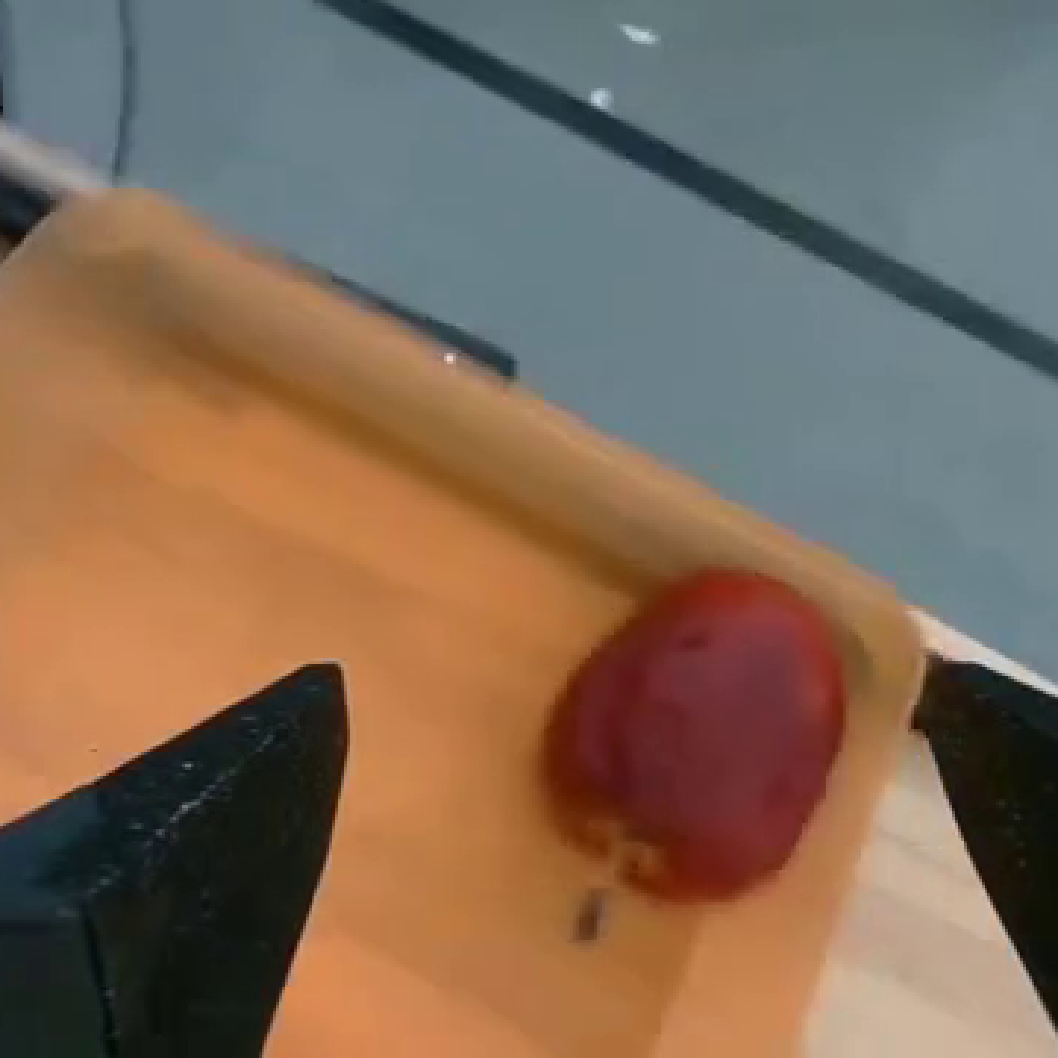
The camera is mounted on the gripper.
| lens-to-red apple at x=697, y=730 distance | 24 cm |
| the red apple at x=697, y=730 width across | 8 cm |
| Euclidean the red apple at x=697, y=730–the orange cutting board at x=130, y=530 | 18 cm |
